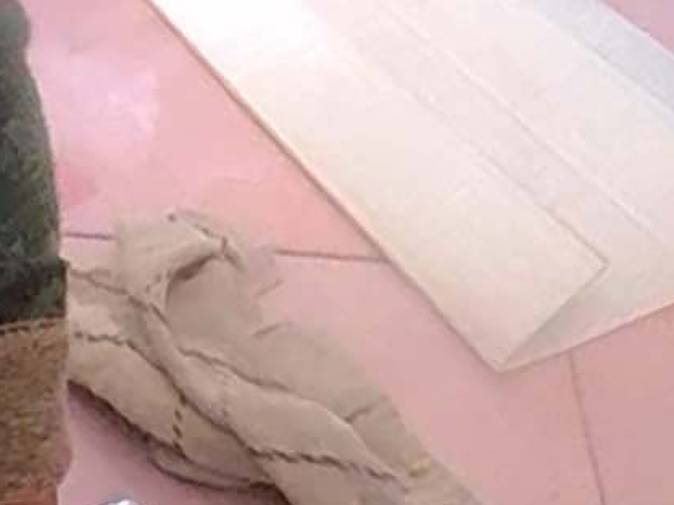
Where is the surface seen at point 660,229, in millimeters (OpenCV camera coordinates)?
(191, -13, 724)

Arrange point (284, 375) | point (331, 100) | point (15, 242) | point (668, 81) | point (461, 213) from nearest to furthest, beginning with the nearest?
point (15, 242)
point (284, 375)
point (461, 213)
point (331, 100)
point (668, 81)

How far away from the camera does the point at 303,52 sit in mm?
764

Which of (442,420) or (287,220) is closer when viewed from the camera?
(442,420)

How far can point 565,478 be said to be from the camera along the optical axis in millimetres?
606

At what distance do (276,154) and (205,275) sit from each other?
0.534 feet

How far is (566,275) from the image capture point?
0.628m

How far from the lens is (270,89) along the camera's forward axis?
0.744m

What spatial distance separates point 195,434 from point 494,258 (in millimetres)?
210

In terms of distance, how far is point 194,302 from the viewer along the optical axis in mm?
573

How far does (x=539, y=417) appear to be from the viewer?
24.45 inches

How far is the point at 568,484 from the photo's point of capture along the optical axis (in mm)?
605

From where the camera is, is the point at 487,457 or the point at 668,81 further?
the point at 668,81

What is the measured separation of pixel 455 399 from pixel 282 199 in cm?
16.7

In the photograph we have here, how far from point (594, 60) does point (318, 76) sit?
0.204 metres

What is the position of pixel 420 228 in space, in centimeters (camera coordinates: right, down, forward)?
(4.6, -1.4, 67.3)

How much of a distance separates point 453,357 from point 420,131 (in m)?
0.147

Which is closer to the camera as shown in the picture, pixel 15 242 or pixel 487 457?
pixel 15 242

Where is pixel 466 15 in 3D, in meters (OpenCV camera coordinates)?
(0.091, -0.169, 0.852)

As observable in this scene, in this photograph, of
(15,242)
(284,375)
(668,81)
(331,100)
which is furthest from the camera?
(668,81)

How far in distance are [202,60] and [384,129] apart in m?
0.141

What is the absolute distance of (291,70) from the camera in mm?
755

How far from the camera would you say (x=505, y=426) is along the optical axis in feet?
2.034
